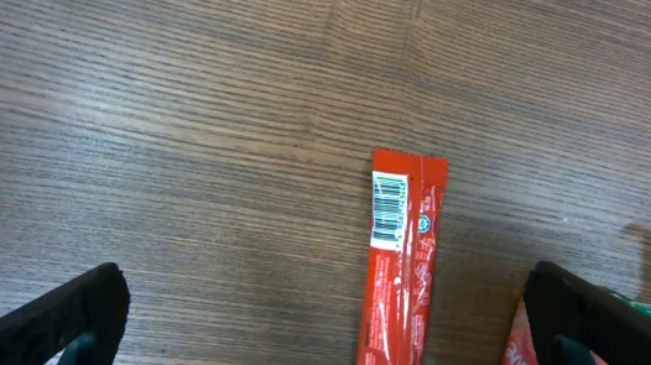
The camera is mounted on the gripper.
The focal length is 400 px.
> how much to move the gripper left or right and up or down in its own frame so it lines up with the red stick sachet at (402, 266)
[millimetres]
Right 33mm, down 52mm.
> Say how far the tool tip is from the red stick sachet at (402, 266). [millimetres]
Roughly 87mm.
